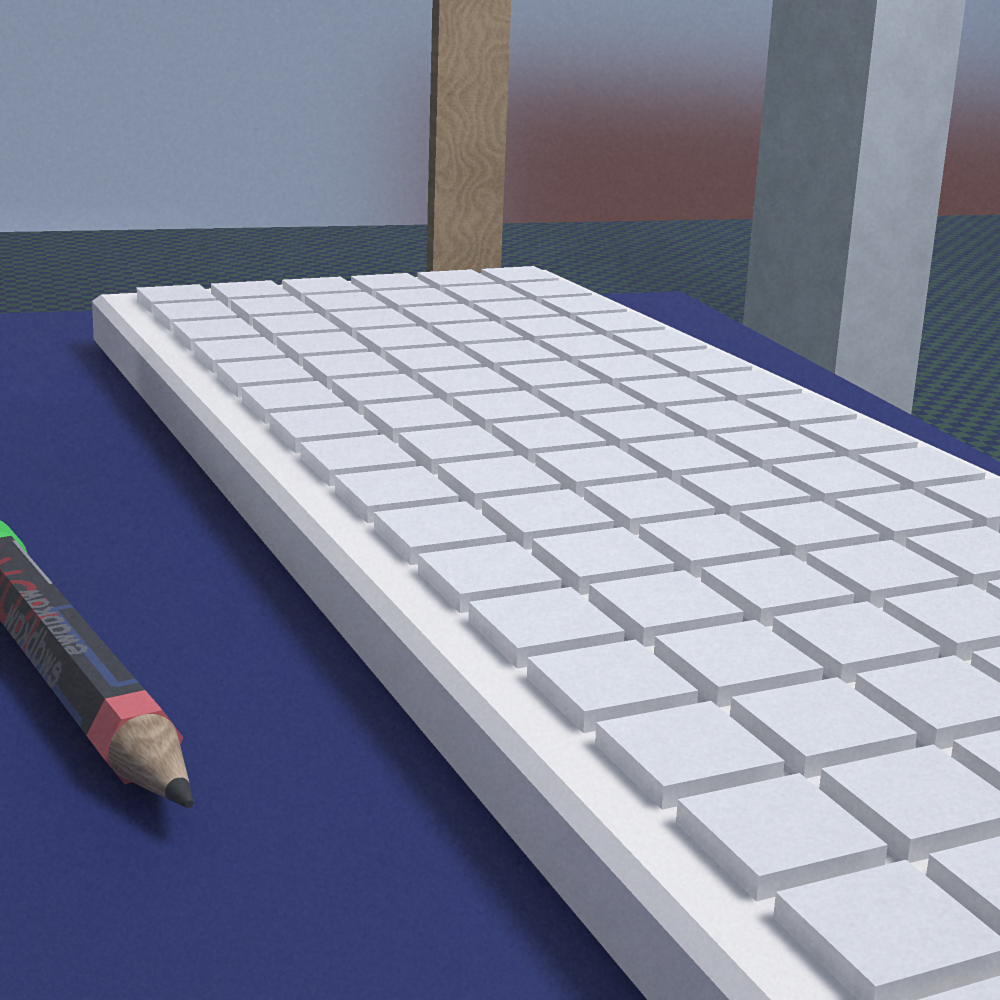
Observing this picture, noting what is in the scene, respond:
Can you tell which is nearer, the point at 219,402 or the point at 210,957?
the point at 210,957

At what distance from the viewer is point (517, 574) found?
0.23 meters

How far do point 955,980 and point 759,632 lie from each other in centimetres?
7.3

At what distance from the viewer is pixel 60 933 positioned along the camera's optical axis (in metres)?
0.17

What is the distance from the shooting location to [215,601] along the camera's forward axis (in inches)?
10.25

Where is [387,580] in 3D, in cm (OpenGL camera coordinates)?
(-1.7, -1.2, -23.6)

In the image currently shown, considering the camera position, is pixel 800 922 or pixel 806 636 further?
pixel 806 636

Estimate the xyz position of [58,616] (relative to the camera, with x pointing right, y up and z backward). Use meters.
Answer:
(-0.064, -0.017, -0.228)

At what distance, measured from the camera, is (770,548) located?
246 millimetres

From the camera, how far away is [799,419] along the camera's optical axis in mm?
312

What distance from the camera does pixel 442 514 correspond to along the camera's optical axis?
254 mm

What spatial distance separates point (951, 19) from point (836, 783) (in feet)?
8.94

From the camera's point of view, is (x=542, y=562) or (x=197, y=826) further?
(x=542, y=562)

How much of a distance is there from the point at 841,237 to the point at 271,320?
2.53m

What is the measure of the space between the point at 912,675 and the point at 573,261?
13.614 feet

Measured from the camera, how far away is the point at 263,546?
284 mm

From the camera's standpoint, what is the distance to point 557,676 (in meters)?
0.20
